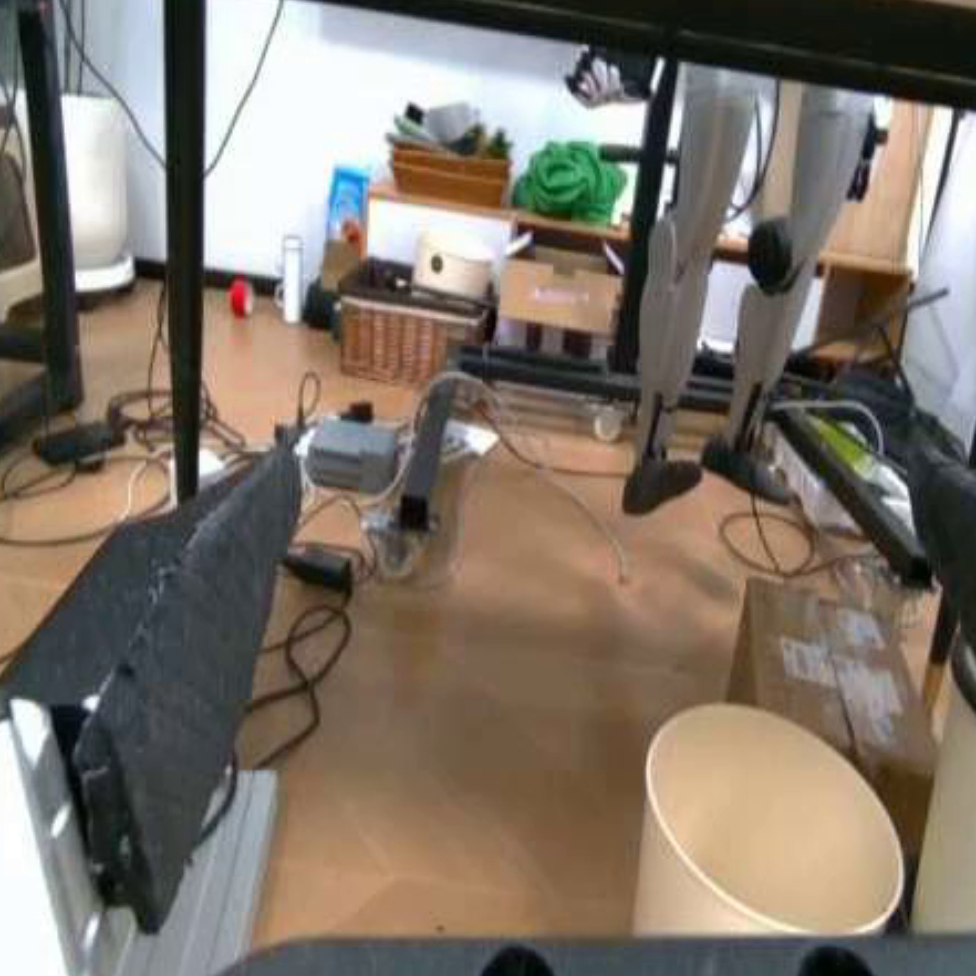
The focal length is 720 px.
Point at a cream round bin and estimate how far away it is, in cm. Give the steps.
Position in the image: (766, 850)
Endpoints: (645, 818), (890, 818)
Size in the image = 890 − 645 = 245 px
Physical size ≈ 23.3 cm
Distance = focal length × physical size / size in the image = 720 × 23.3 / 245 = 68.5 cm
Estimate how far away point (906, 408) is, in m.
2.127
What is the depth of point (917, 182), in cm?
230.9
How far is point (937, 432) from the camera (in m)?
2.147
